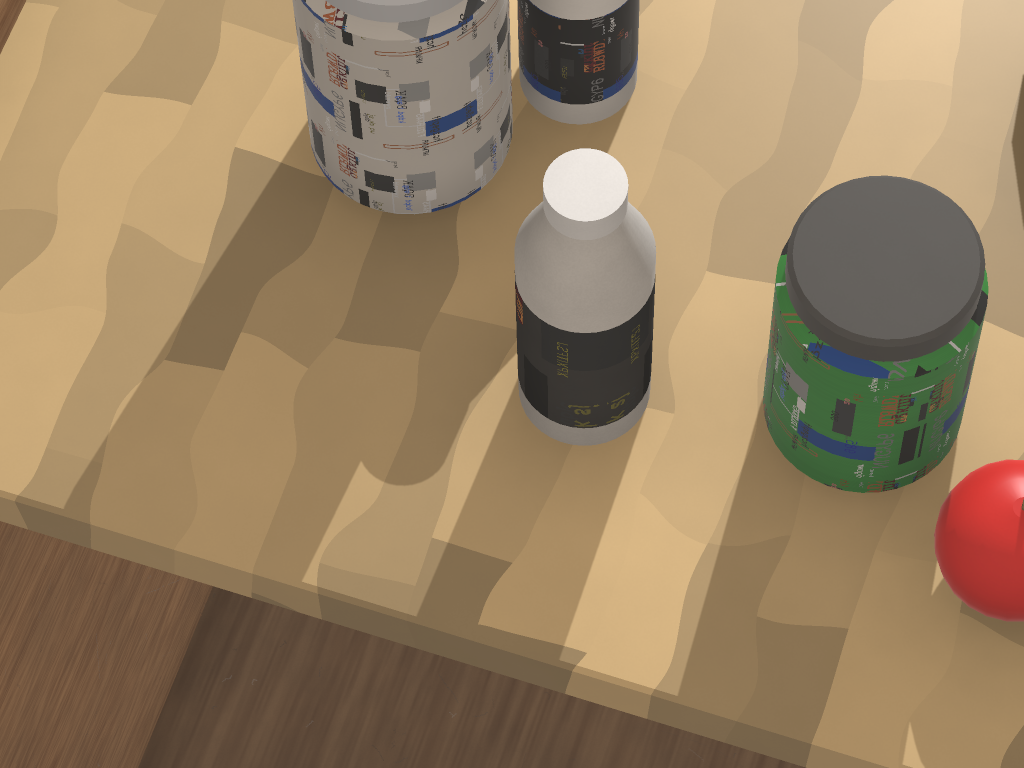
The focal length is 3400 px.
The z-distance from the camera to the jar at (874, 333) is 3.9 ft.
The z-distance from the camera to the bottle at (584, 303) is 4.0 ft.
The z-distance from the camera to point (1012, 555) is 4.1 ft.
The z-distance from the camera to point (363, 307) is 4.4 ft.
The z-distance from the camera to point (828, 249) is 4.0 ft.
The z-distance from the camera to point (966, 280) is 4.0 ft.
